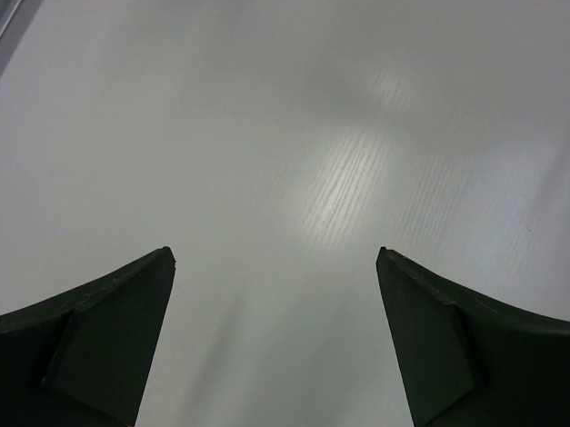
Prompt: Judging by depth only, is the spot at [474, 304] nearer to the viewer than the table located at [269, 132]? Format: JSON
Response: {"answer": true}

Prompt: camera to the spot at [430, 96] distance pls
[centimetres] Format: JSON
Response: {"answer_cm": 34.7}

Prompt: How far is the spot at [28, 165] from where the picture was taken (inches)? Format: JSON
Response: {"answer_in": 15.0}

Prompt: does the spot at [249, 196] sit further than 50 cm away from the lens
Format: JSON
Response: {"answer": false}

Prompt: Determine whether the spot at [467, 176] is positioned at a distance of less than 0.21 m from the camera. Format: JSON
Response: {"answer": false}

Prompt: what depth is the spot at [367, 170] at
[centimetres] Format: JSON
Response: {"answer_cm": 34.4}

